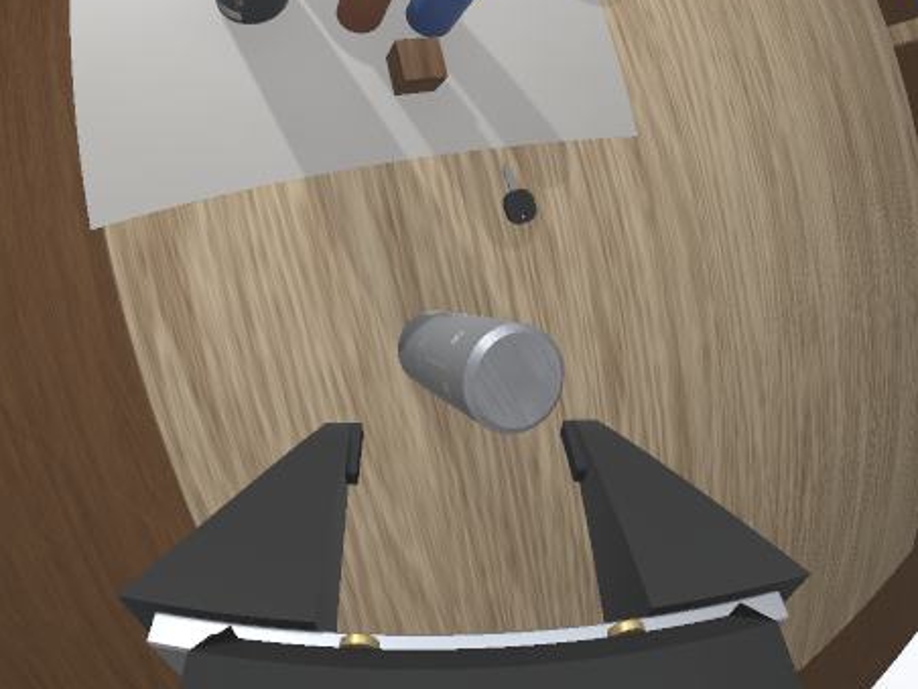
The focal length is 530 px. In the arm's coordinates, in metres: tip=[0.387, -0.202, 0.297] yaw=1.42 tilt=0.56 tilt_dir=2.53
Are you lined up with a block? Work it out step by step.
Block: at (417, 66)
Going straight down, the gripper lands at: (333, 332)
Error right in the picture ≈ 0.050 m
Error up in the picture ≈ 0.177 m
Picture right, in the arm's axes = (cos(yaw), sin(yaw)) = (cos(1.42), sin(1.42)) = (0.150, 0.989)
Picture up, in the arm's axes = (-sin(yaw), cos(yaw)) = (-0.989, 0.150)
Move = error right × picture right + error up × picture up = 0.050 × (0.150, 0.989) + 0.177 × (-0.989, 0.150) = (-0.168, 0.076) m
Target = tip + move = (0.387, -0.202) + (-0.168, 0.076) = (0.219, -0.126) m
Distance to move = √((-0.168)² + 0.076²) = 0.184 m
Lined up (within 0.02 m)? 0.184 ≥ 0.02, so no
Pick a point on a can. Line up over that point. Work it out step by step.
Can: at (484, 366)
Going straight down, the gripper lands at: (333, 332)
Error right in the picture ≈ 0.051 m
Error up in the picture ≈ -0.005 m
Picture right, in the arm's axes = (cos(yaw), sin(yaw)) = (cos(1.42), sin(1.42)) = (0.150, 0.989)
Picture up, in the arm's axes = (-sin(yaw), cos(yaw)) = (-0.989, 0.150)
Move = error right × picture right + error up × picture up = 0.051 × (0.150, 0.989) + (-0.005) × (-0.989, 0.150) = (0.013, 0.050) m
Target = tip + move = (0.387, -0.202) + (0.013, 0.050) = (0.400, -0.152) m
Distance to move = √(0.013² + 0.050²) = 0.052 m
Lined up before moving (within 0.02 m)? 0.052 ≥ 0.02, so no
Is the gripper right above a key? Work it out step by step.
Key: at (518, 202)
Going straight down, the gripper lands at: (333, 332)
Error right in the picture ≈ 0.134 m
Error up in the picture ≈ 0.092 m
Picture right, in the arm's axes = (cos(yaw), sin(yaw)) = (cos(1.42), sin(1.42)) = (0.150, 0.989)
Picture up, in the arm's axes = (-sin(yaw), cos(yaw)) = (-0.989, 0.150)
Move = error right × picture right + error up × picture up = 0.134 × (0.150, 0.989) + 0.092 × (-0.989, 0.150) = (-0.071, 0.146) m
Target = tip + move = (0.387, -0.202) + (-0.071, 0.146) = (0.316, -0.056) m
Distance to move = √((-0.071)² + 0.146²) = 0.162 m
Lined up (within 0.02 m)? 0.162 ≥ 0.02, so no
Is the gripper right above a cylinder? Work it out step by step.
Cylinder: at (366, 1)
Going straight down, the gripper lands at: (333, 332)
Error right in the picture ≈ 0.013 m
Error up in the picture ≈ 0.213 m
Picture right, in the arm's axes = (cos(yaw), sin(yaw)) = (cos(1.42), sin(1.42)) = (0.150, 0.989)
Picture up, in the arm's axes = (-sin(yaw), cos(yaw)) = (-0.989, 0.150)
Move = error right × picture right + error up × picture up = 0.013 × (0.150, 0.989) + 0.213 × (-0.989, 0.150) = (-0.209, 0.045) m
Target = tip + move = (0.387, -0.202) + (-0.209, 0.045) = (0.178, -0.157) m
Distance to move = √((-0.209)² + 0.045²) = 0.214 m
Lined up (within 0.02 m)? 0.214 ≥ 0.02, so no
